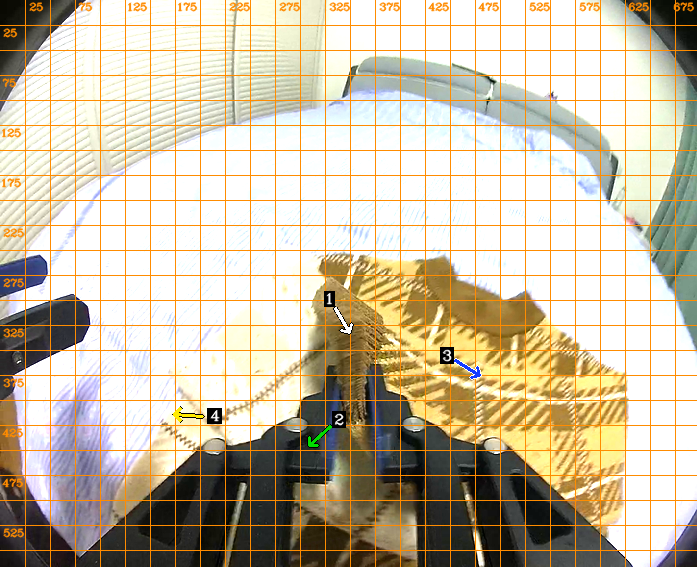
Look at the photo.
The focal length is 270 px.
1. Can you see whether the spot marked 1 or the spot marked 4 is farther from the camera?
The spot marked 4.
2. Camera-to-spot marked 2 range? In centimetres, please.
7.1 cm.
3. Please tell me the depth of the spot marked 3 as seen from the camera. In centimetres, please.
17.9 cm.
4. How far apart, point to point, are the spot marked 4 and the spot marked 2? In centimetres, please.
13.2 cm.
